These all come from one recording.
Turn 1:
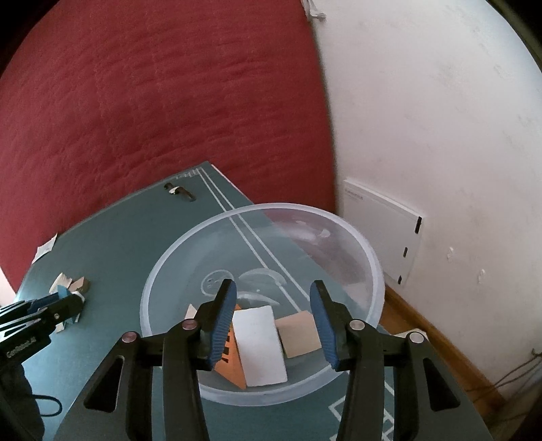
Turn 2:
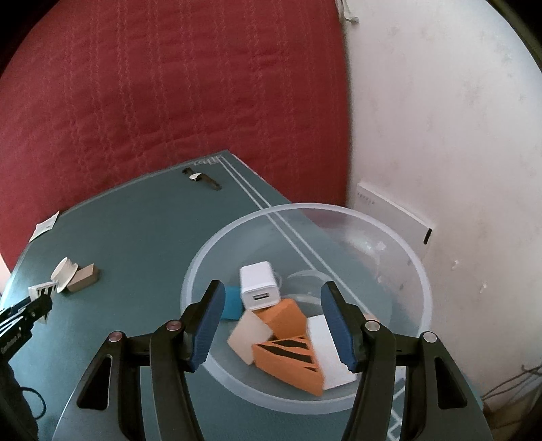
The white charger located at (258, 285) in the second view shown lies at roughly 167 mm from the camera.
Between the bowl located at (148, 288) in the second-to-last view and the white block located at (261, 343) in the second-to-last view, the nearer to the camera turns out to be the white block.
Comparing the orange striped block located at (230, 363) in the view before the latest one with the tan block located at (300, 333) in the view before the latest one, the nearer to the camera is the orange striped block.
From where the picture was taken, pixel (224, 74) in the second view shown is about 482 mm away.
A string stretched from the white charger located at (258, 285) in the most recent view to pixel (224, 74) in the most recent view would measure 608 mm.
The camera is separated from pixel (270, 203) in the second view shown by 335 mm.
